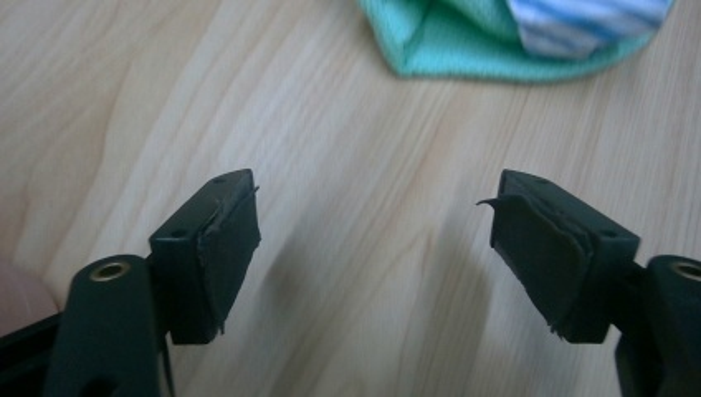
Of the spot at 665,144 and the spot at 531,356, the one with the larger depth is the spot at 665,144.
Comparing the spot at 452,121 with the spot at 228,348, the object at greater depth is the spot at 452,121.
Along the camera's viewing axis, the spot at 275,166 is 13cm out.
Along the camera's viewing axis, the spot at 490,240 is 11cm out.
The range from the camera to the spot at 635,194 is 12cm.
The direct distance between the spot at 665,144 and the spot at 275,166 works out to 14cm.
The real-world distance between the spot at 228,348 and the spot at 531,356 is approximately 9cm.
